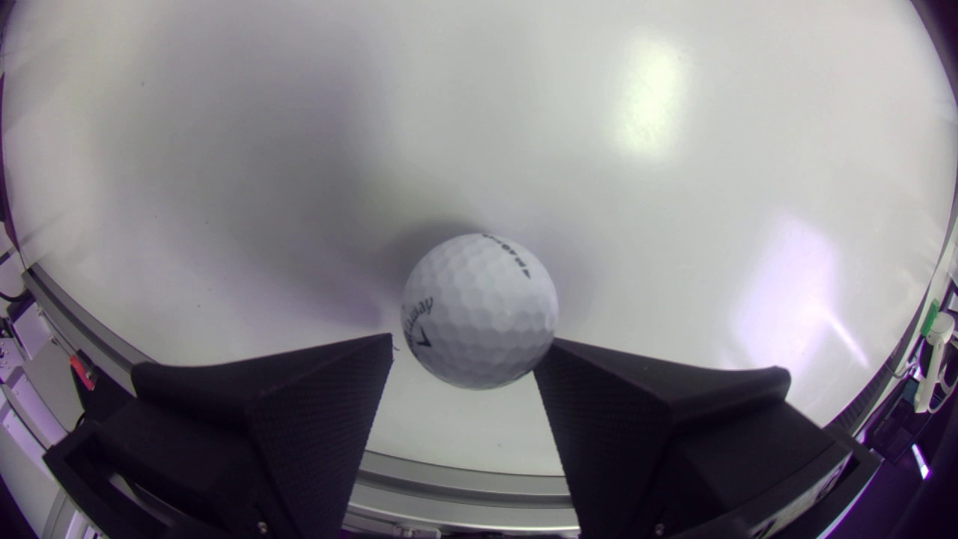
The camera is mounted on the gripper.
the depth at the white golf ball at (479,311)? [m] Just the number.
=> 0.095
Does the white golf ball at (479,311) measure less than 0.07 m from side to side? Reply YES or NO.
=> YES
